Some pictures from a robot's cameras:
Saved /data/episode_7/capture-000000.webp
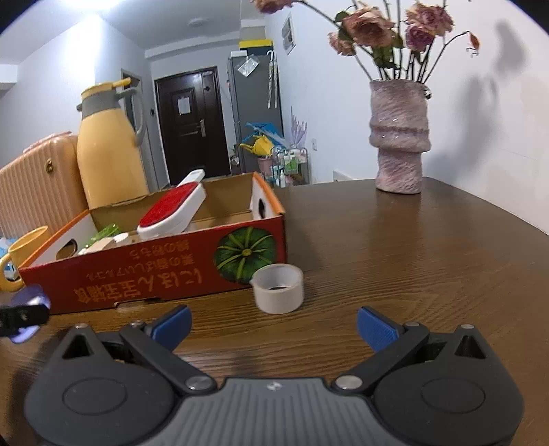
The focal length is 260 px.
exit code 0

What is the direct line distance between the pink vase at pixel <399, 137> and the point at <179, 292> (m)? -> 0.460
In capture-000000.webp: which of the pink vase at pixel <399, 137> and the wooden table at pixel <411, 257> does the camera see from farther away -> pink vase
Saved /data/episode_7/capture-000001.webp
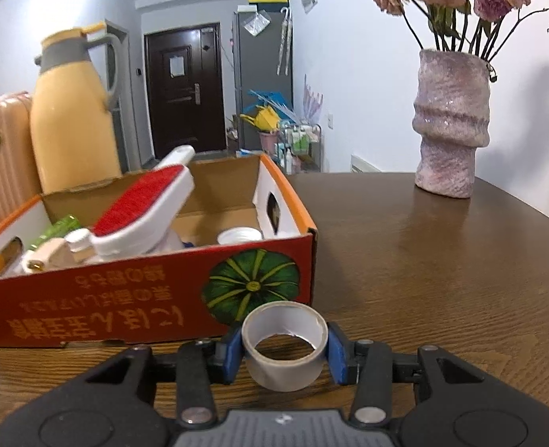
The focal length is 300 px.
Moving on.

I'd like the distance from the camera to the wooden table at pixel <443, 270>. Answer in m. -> 0.244
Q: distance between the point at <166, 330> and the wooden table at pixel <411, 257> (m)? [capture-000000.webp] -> 0.269
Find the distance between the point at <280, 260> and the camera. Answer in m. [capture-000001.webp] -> 0.165
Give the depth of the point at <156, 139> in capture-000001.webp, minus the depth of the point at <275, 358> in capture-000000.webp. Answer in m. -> 4.100
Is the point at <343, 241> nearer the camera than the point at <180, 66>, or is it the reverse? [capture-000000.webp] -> point at <343, 241>
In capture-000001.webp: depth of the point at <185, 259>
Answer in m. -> 0.154
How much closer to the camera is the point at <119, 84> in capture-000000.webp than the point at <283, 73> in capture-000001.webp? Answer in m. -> 2.291
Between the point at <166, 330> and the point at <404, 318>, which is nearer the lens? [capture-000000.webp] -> point at <166, 330>
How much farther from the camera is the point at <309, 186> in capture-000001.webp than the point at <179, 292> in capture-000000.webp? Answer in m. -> 0.222
